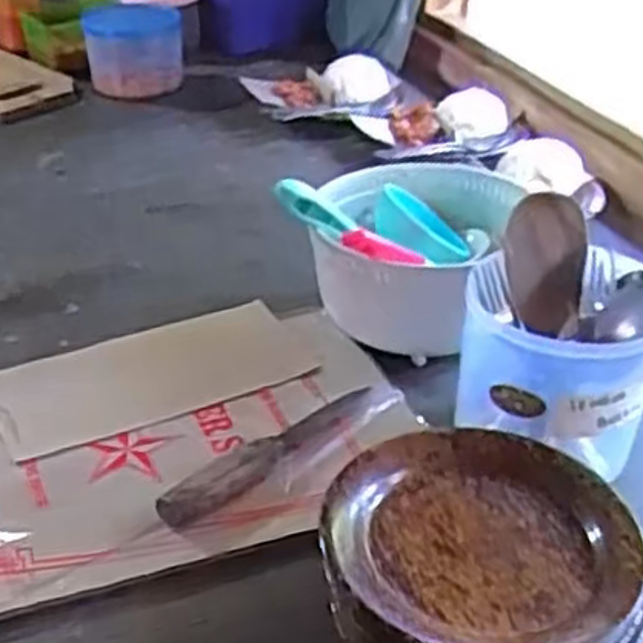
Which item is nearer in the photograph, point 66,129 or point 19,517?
point 19,517

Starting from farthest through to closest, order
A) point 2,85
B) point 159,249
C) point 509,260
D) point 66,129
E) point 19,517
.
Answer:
point 2,85 → point 66,129 → point 159,249 → point 509,260 → point 19,517

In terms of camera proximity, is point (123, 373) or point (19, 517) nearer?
point (19, 517)

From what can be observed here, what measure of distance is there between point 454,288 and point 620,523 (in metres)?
0.24

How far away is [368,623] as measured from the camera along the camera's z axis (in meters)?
0.51

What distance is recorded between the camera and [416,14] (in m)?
1.43

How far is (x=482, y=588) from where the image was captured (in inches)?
21.44

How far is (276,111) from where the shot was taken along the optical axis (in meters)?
1.32

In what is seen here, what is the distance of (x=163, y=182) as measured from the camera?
3.898 ft

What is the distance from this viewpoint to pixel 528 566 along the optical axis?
559 millimetres

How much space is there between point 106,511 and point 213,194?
58.4cm

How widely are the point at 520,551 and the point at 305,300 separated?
43.0 cm

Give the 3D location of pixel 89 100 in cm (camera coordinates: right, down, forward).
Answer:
(-33.8, -31.7, 141.5)

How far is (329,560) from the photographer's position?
0.54 metres

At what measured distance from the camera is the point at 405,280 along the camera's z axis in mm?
762

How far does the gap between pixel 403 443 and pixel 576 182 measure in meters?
0.58

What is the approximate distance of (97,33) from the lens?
4.689 feet

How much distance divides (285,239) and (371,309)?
248 mm

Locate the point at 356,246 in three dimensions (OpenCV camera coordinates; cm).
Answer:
(2.6, -5.6, 74.7)

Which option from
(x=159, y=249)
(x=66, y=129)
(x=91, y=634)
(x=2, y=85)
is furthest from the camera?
(x=2, y=85)

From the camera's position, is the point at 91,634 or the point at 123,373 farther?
the point at 123,373

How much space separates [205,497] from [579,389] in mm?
268

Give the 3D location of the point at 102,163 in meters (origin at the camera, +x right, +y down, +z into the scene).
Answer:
(-0.274, -0.193, 1.202)
